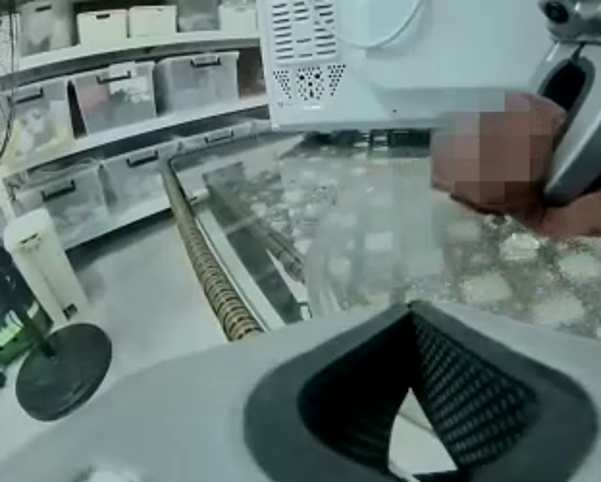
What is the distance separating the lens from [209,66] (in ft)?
4.840

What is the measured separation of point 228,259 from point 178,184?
0.608 ft

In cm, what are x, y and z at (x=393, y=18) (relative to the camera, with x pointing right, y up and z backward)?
(8.7, 24.4, -24.9)

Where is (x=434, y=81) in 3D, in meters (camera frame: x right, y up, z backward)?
(0.143, 0.179, -0.271)

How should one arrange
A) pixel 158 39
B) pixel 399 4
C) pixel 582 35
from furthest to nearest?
pixel 158 39
pixel 399 4
pixel 582 35

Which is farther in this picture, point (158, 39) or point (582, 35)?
point (158, 39)

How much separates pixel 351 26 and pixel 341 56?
43mm

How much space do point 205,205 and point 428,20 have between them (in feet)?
1.017

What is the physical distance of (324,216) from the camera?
24.5cm

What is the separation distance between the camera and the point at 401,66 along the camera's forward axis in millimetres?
279

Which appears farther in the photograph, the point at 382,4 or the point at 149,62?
the point at 149,62

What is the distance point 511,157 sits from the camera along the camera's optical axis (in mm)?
123

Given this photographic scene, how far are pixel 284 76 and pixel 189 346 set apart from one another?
1.084m

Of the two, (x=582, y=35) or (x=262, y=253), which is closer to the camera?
(x=582, y=35)

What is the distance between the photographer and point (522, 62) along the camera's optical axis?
0.680ft

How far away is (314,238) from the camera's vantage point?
22.0cm

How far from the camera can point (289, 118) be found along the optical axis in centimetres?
41.6

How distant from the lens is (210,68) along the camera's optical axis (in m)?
1.489

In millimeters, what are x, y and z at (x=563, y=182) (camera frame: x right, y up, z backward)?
(138, 25, -111)

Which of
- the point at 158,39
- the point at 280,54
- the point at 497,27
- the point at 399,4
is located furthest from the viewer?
the point at 158,39

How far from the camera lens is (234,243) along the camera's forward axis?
0.783 ft

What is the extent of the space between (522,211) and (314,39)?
33.9cm

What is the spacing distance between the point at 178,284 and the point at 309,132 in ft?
4.043
